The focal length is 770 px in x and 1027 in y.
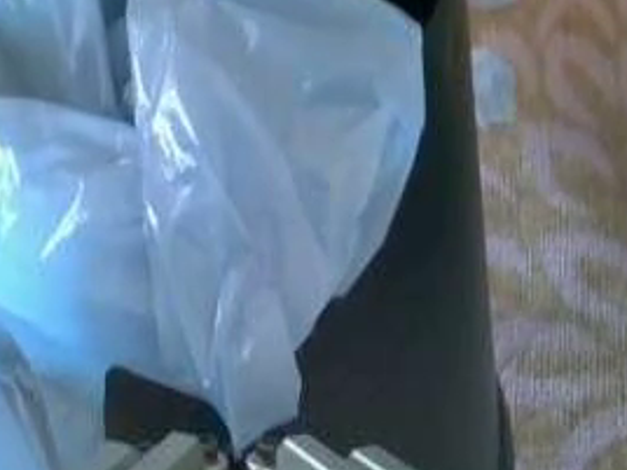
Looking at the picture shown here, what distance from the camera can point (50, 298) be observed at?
19.9cm

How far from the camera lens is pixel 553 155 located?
1.803 ft

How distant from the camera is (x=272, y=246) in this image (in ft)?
0.624

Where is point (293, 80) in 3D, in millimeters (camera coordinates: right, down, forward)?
(-6, -31, 204)

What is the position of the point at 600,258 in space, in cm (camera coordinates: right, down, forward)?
(17.2, 0.9, 50.1)

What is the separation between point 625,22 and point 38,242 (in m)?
0.515

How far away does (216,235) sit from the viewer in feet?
0.612

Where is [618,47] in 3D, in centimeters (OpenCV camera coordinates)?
(21.7, -10.3, 58.8)

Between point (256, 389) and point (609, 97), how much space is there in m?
0.451

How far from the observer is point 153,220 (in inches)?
7.43

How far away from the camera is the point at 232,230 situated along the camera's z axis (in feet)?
0.614

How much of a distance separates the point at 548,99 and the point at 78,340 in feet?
1.479

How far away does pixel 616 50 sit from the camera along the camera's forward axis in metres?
0.587

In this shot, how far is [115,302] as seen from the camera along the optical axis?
7.72 inches

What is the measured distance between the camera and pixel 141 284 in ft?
0.639
